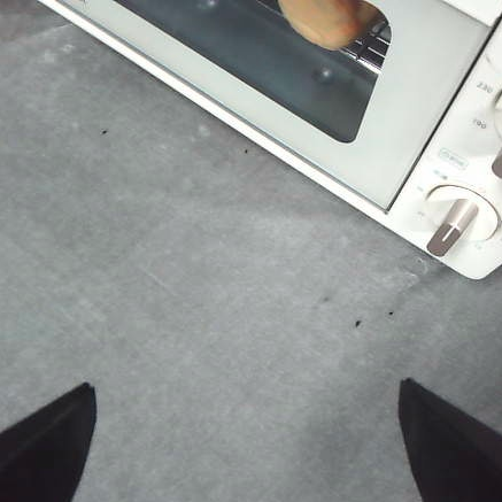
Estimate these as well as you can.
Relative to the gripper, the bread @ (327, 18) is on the right.
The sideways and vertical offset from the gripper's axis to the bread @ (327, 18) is 39 millimeters right and 96 millimeters up.
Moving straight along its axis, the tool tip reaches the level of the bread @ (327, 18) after 178 millimeters.
